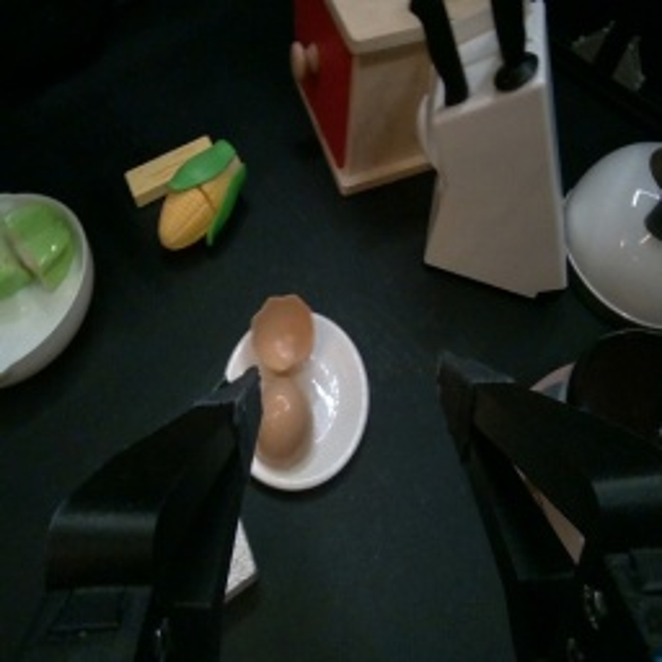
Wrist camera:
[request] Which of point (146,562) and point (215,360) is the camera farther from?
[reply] Point (215,360).
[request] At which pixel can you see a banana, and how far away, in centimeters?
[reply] This image doesn't seem to have a banana in it.
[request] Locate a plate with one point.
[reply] (352,415)
